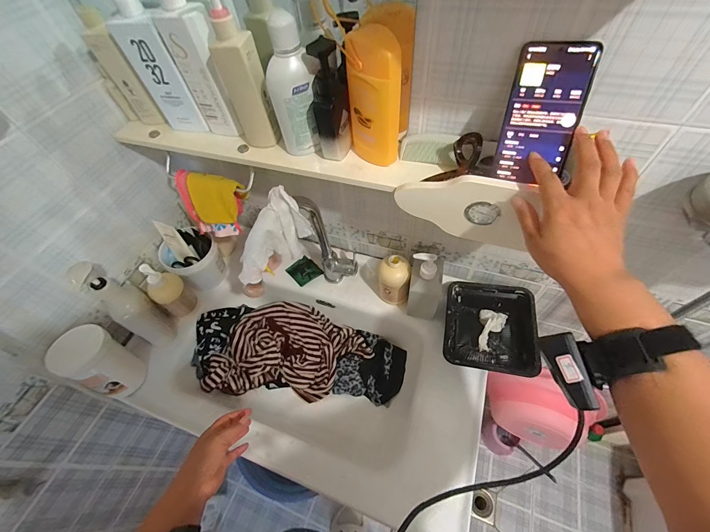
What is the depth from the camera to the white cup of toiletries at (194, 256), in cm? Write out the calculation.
Edge pixels: (153, 223), (227, 270)
Physical span parallel to the image plane ~ 22.0 cm
Span in pixels = sqrt((227 - 153)**2 + (270 - 223)**2) = 88 px
Focal length ~ 310 px
Depth = focal length * physical span / span in pixels = 310 * 22.0 / 88 = 77.5 cm
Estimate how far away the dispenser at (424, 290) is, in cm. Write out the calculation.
Edge pixels: (430, 253), (422, 318)
Physical span parallel to the image plane ~ 13.7 cm
Span in pixels = sqrt((430 - 422)**2 + (318 - 253)**2) = 65 px
Depth = focal length * physical span / span in pixels = 310 * 13.7 / 65 = 65.3 cm
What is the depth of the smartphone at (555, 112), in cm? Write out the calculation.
Edge pixels: (564, 40), (528, 183)
Physical span parallel to the image plane ~ 17.1 cm
Span in pixels = sqrt((564 - 528)**2 + (183 - 40)**2) = 147 px
Depth = focal length * physical span / span in pixels = 310 * 17.1 / 147 = 36.1 cm
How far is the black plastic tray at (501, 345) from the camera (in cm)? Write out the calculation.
Edge pixels: (444, 329), (537, 329)
Physical span parallel to the image plane ~ 20.2 cm
Span in pixels = 537 - 444 = 93 px
Depth = focal length * physical span / span in pixels = 310 * 20.2 / 93 = 67.3 cm
